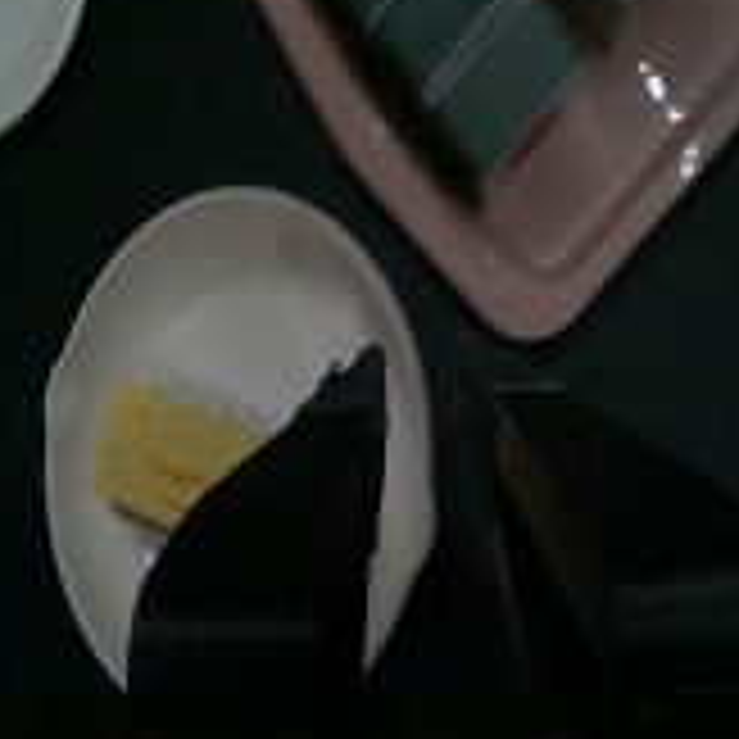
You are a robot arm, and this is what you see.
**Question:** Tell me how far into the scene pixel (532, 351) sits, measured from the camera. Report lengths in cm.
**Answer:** Roughly 22.8 cm

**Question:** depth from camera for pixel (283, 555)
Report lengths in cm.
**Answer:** Roughly 8.1 cm

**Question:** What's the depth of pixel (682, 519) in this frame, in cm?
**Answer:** Roughly 8.1 cm

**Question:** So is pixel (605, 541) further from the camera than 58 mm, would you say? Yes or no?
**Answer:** Yes

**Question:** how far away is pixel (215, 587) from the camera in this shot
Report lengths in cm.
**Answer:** Roughly 7.7 cm

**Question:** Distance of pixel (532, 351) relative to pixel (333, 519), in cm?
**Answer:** Roughly 15.3 cm

